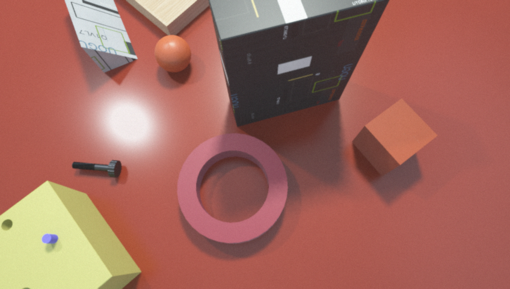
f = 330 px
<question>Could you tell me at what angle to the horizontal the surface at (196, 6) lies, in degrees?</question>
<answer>90</answer>
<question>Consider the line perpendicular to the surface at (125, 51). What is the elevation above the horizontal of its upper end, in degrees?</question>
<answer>39</answer>
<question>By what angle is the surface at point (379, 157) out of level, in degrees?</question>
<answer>90</answer>
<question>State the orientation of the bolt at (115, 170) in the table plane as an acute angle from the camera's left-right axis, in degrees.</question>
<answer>5</answer>
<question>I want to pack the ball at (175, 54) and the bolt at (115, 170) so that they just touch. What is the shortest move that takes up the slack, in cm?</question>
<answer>11.9</answer>
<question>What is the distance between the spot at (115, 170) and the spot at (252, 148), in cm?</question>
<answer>15.1</answer>
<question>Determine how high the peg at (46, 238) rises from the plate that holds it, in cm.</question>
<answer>1.0</answer>
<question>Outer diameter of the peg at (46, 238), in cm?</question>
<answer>0.8</answer>
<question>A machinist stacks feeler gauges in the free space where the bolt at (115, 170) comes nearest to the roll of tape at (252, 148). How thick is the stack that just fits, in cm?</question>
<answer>7.3</answer>
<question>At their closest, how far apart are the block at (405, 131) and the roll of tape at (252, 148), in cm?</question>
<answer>8.8</answer>
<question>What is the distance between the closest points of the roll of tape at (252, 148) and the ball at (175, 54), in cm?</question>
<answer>9.8</answer>
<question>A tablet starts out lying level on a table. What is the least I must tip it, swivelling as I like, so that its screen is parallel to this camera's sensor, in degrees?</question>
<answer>18</answer>
